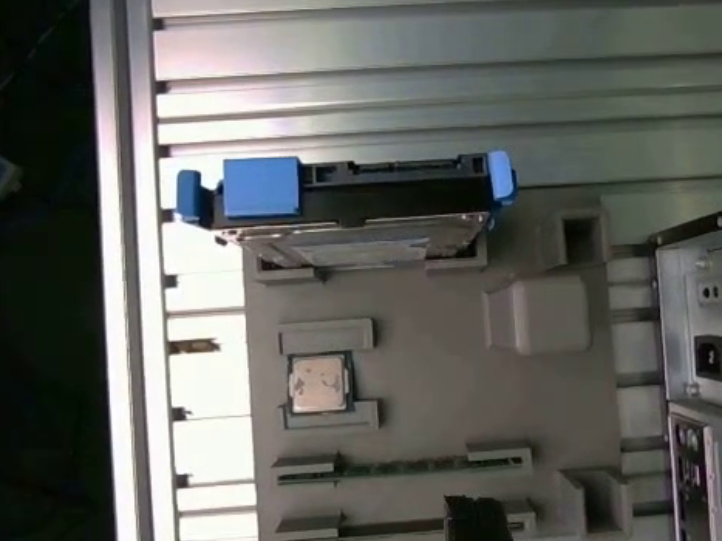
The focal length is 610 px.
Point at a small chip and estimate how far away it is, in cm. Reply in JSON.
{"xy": [319, 377], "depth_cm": 35.2}
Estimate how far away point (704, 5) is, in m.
0.390
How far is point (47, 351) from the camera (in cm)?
113.0
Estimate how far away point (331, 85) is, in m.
0.377
